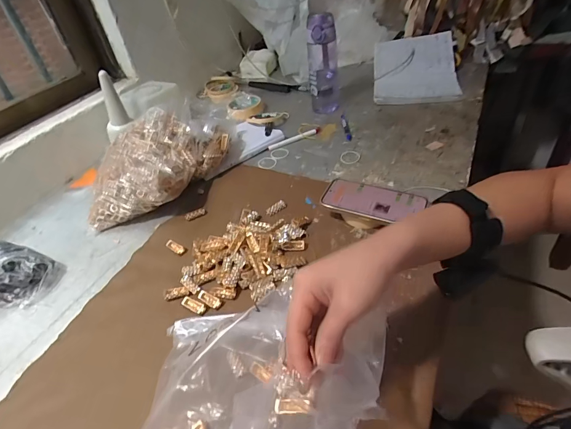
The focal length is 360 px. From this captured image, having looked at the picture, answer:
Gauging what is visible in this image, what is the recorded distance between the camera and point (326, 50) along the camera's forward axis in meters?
1.05

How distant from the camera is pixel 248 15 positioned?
1.12 meters

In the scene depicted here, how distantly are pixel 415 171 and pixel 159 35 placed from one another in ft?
2.74

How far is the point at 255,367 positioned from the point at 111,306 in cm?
23.9

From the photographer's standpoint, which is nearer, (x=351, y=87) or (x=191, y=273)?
(x=191, y=273)

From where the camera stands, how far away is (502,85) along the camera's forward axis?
120.2 cm

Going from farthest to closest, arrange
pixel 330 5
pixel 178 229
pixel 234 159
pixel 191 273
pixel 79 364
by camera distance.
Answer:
pixel 330 5, pixel 234 159, pixel 178 229, pixel 191 273, pixel 79 364

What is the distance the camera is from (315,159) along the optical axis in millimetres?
757

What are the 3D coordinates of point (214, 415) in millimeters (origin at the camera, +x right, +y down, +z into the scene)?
(-76, 214, 383)

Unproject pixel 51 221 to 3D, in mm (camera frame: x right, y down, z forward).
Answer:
(-447, 14, 689)

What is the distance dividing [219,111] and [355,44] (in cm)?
53.5

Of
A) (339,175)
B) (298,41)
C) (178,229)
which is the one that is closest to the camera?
(178,229)

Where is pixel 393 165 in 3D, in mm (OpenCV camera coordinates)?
(208, -94, 693)

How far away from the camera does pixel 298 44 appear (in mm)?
1133

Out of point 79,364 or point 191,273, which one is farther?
point 191,273

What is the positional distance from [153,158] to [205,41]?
0.61 meters

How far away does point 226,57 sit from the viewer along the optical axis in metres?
1.18

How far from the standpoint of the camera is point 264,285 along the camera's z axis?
50.1cm

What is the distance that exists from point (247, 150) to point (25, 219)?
46.3 centimetres

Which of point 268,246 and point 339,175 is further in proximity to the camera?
point 339,175

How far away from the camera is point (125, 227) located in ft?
2.15

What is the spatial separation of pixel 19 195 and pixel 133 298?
16.98 inches

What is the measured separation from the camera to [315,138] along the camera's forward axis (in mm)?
813
